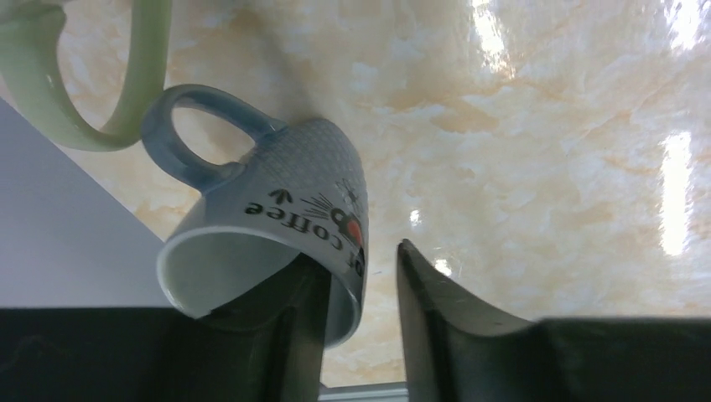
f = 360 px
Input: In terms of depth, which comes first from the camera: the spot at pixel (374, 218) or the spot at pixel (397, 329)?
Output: the spot at pixel (374, 218)
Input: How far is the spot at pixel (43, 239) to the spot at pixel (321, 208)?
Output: 8.6 inches
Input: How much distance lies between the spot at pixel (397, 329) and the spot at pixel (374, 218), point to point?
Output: 4.8 inches
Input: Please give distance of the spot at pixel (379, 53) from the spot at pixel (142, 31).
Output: 3.4 inches
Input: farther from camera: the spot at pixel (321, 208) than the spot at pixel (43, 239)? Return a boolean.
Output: false
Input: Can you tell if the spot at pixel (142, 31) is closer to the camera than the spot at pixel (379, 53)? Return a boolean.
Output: true
